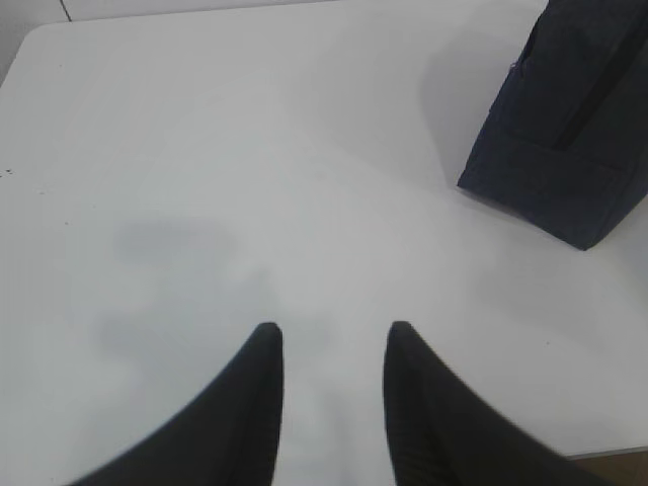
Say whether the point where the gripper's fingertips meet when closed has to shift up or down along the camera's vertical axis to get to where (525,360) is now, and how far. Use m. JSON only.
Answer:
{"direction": "down", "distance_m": 0.062}

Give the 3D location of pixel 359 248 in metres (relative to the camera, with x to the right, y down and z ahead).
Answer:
(0.031, 0.019, 0.428)

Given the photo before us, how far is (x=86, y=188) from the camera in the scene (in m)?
0.483

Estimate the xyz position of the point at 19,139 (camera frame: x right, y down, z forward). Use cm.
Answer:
(-32.2, -9.2, 53.2)

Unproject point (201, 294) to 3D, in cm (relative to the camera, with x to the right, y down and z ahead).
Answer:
(-9.9, 5.5, 40.5)

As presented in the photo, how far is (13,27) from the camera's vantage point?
0.665 meters

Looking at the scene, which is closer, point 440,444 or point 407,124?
point 440,444

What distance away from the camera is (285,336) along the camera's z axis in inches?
14.91

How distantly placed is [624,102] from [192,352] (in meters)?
0.341

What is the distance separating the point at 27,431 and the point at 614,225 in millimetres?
454

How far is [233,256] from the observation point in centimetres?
42.7

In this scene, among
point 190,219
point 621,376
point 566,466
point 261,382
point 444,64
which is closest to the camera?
point 566,466

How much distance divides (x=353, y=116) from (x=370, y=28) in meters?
0.177

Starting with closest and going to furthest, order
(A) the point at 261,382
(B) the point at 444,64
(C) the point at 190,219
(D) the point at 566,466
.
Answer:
1. (D) the point at 566,466
2. (A) the point at 261,382
3. (C) the point at 190,219
4. (B) the point at 444,64

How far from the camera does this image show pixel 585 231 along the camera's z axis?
0.408m

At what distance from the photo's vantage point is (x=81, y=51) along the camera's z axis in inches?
25.01

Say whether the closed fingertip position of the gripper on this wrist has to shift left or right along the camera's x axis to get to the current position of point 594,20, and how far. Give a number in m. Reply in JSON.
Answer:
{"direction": "right", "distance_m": 0.157}

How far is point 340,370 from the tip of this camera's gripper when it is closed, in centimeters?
25.1

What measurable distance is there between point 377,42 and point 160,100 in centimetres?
27.4

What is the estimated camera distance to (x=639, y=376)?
0.353 m

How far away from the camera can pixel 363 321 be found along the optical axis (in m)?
0.385

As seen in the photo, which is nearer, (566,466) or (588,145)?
(566,466)

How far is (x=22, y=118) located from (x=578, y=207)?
565 millimetres

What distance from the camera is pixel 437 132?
0.519 meters

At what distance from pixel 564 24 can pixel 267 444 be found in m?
0.313

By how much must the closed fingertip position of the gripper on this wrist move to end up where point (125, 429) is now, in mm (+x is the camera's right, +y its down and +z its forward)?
(-137, 102, 220)
